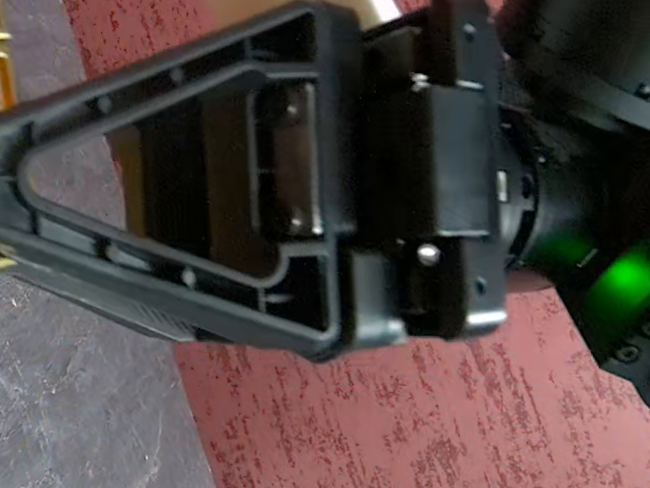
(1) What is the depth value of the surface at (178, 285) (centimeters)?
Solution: 12.6 cm.
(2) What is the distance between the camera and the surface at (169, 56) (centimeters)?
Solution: 12.7 cm.
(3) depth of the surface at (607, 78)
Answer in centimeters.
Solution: 20.6 cm.
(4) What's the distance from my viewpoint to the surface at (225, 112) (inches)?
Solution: 5.6 in.
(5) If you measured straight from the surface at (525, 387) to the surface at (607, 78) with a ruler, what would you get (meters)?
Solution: 0.575 m.
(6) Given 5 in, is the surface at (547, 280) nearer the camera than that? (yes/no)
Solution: No.
